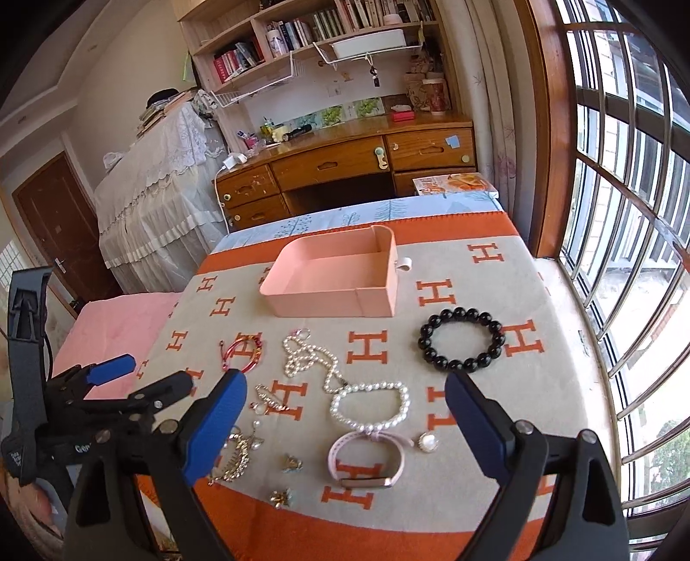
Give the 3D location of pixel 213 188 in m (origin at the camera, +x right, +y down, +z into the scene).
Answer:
(-0.716, -0.585, 1.208)

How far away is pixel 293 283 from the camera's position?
40.9 centimetres

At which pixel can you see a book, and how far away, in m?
[455,184], 0.723 m

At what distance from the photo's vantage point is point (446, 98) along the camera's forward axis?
2.726 ft

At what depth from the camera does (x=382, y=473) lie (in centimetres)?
19.3

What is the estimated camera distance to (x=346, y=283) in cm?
37.7

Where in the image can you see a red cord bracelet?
(244, 354)

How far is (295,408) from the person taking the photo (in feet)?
0.861

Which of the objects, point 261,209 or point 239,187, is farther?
point 261,209

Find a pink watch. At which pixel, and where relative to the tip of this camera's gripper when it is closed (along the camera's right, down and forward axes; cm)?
[367,462], offset (1.8, 11.2, 7.4)

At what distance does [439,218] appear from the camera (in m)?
0.432

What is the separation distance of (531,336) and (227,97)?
1602mm

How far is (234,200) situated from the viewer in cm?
115.3

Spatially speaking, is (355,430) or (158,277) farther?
(158,277)

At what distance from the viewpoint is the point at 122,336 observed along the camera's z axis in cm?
73.2

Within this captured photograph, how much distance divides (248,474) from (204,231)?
1298mm

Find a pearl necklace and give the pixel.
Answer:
(367, 399)

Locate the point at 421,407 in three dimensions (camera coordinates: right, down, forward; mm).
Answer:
(71, 104, 227)

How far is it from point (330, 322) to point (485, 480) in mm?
254

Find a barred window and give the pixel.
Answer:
(625,216)

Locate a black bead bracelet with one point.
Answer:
(462, 345)

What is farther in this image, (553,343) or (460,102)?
(460,102)

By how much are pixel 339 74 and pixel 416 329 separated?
4.799 feet
